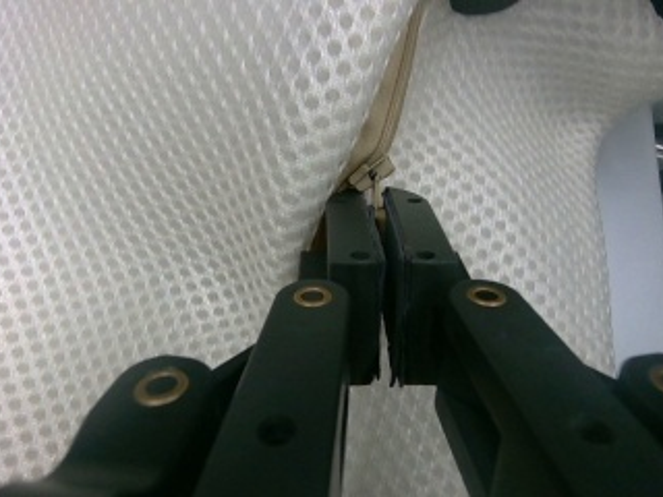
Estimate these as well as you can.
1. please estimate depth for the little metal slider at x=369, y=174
11.1 cm.
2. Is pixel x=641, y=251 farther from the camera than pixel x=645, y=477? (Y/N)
Y.
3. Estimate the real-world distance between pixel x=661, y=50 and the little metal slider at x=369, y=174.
9.6 cm.
